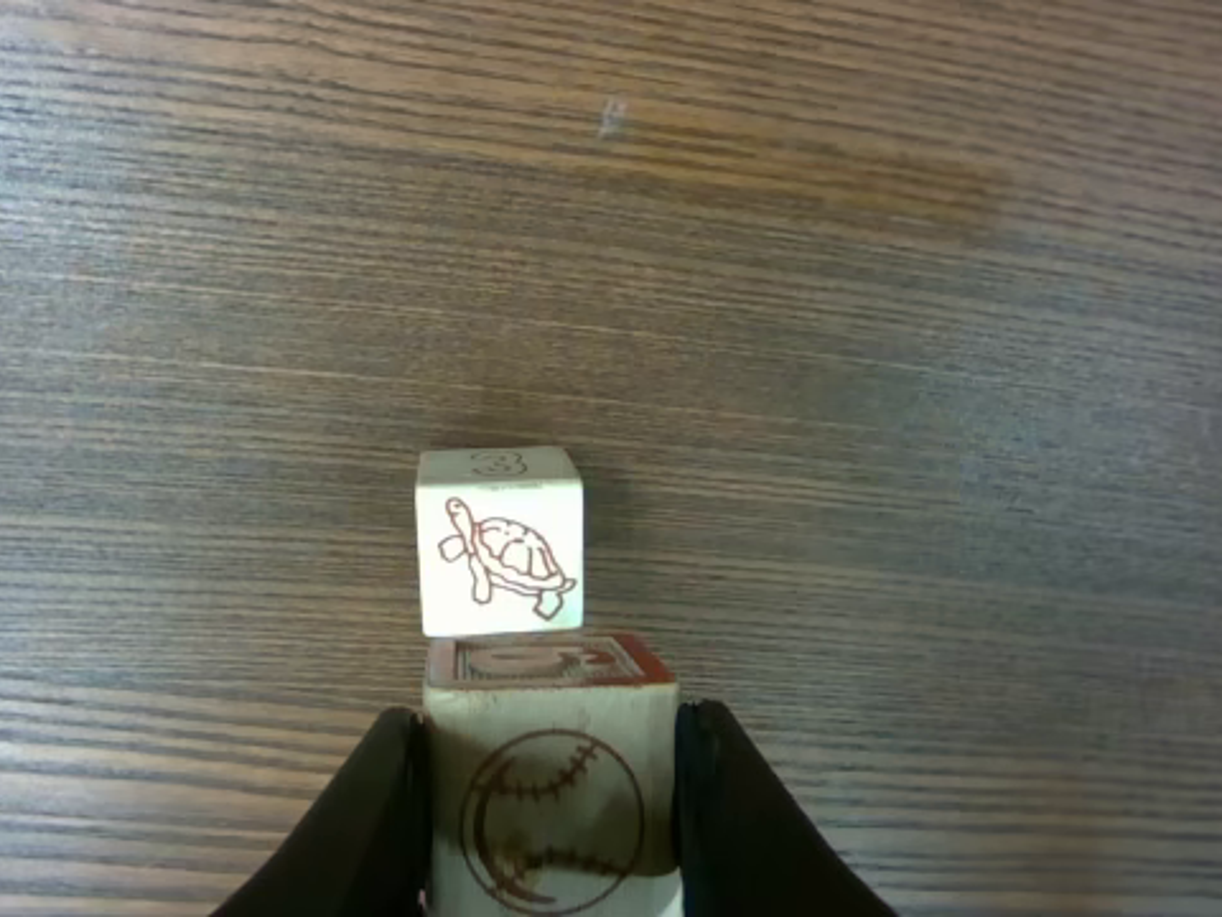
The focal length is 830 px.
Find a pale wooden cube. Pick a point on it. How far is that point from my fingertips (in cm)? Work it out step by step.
Where the fingertips would meet: pixel (545, 753), depth ≈ 9.5 cm
Pale wooden cube: pixel (497, 495), depth ≈ 14.7 cm
Ahead = object depth − fingertip depth = 14.7 − 9.5 = 5.2 cm
Right of the fingertips ≈ -0.9 cm
Down from the fingertips ≈ -2.8 cm
Straight-line distance = √(ahead² + right² + down²) = √(5.2² + (-0.9)² + (-2.8)²) = 6.0 cm
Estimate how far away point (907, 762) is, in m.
0.207
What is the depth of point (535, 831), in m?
0.092
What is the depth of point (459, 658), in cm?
10.4
